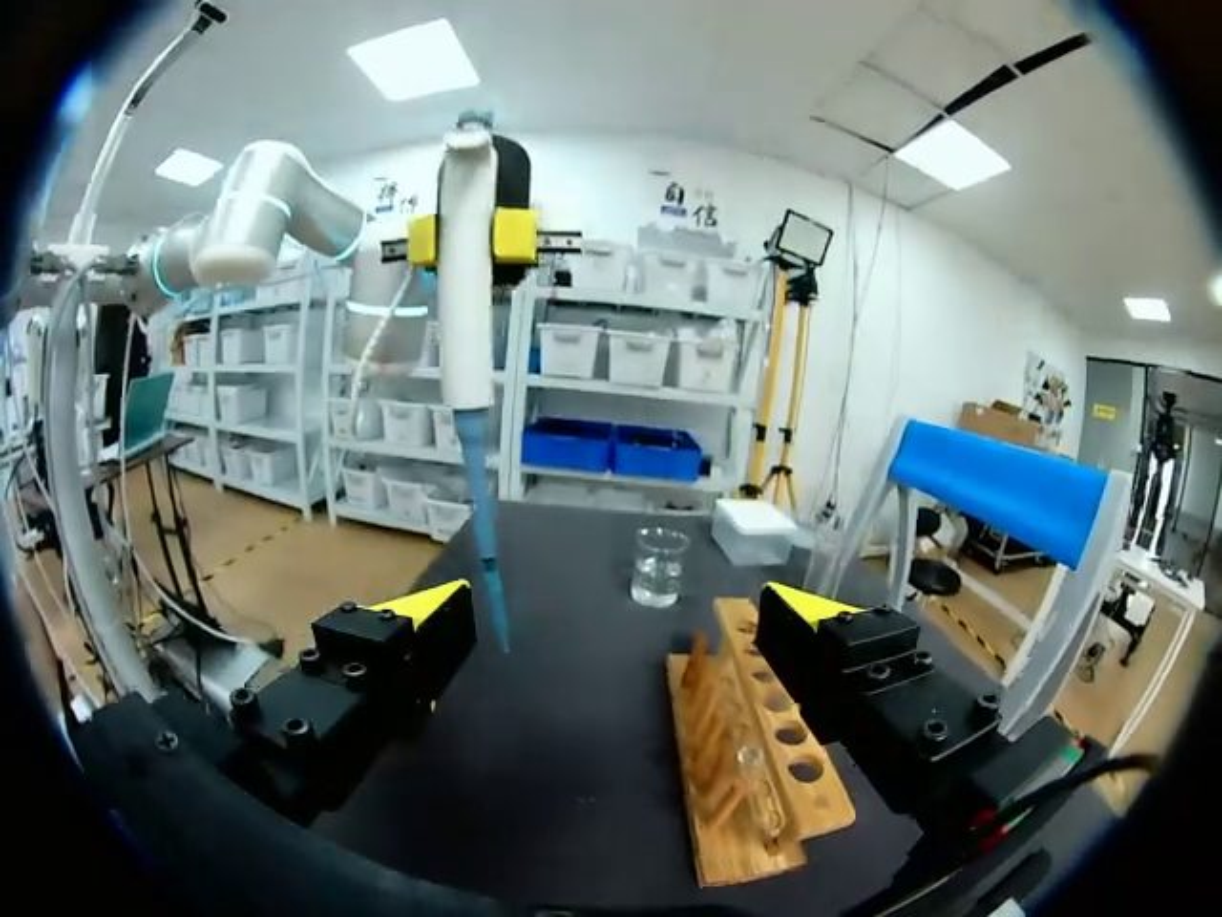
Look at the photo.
depth of the white box at (638, 352): 1.75 m
the white box at (638, 352) width estimate: 0.25 m
